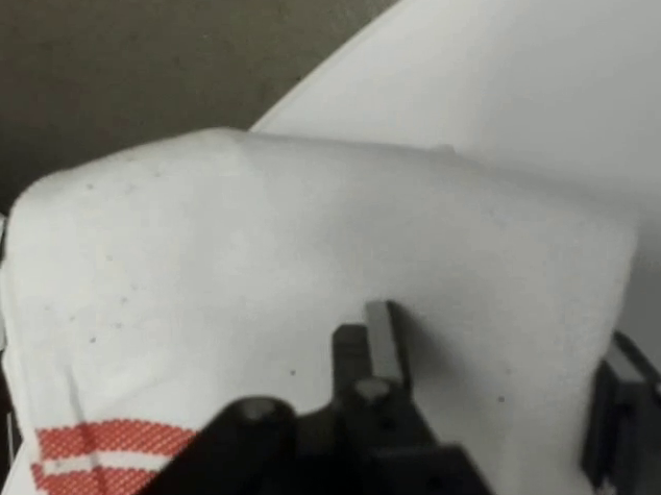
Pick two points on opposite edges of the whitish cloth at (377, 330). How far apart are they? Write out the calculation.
Real span ≈ 14.4 cm
Opposite edges: (7, 352), (615, 317)
Span in the image = sqrt((615 - 7)^2 + (352 - 317)^2) = 609 px
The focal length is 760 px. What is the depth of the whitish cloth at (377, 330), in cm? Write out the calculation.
Distance = focal length * real span / span in the image = 760 * 14.4 / 609 = 18.0 cm
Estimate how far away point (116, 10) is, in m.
1.067
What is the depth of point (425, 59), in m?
0.187
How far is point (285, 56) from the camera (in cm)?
99.7
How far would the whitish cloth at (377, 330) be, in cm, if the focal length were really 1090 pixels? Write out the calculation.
Distance = focal length * real span / span in the image = 1090 * 14.4 / 609 = 25.8 cm
